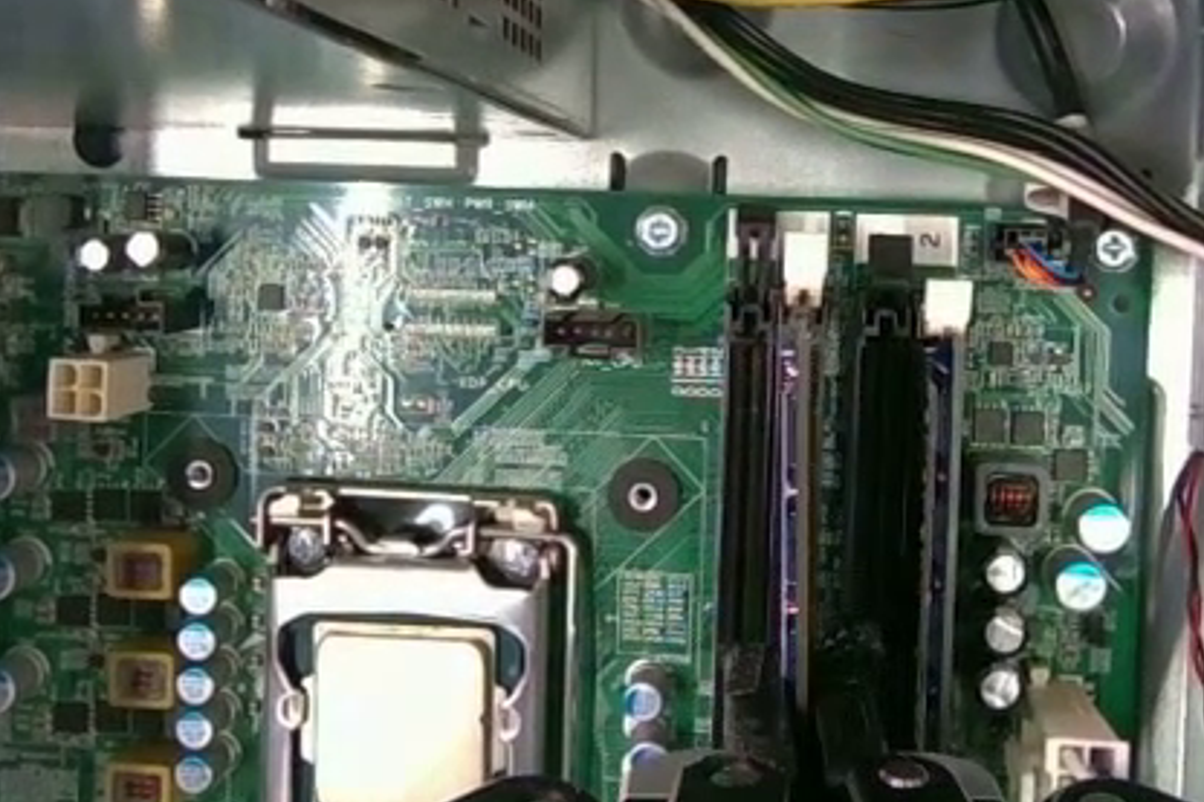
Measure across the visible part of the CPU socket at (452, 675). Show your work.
True size ≈ 5.0 cm
Edge pixels: (268, 680), (575, 672)
Apparent size = √((575 − 268)² + (680 − 672)²) = 307 px
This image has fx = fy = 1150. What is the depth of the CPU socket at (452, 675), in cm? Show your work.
Depth = focal length × true size ÷ apparent size = 1150 × 5.0 ÷ 307 = 18.7 cm
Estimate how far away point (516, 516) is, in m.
0.186
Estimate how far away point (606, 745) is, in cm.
18.7
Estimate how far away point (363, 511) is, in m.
0.189
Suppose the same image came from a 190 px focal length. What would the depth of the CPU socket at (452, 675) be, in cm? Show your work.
Depth = focal length × true size ÷ apparent size = 190 × 5.0 ÷ 307 = 3.1 cm
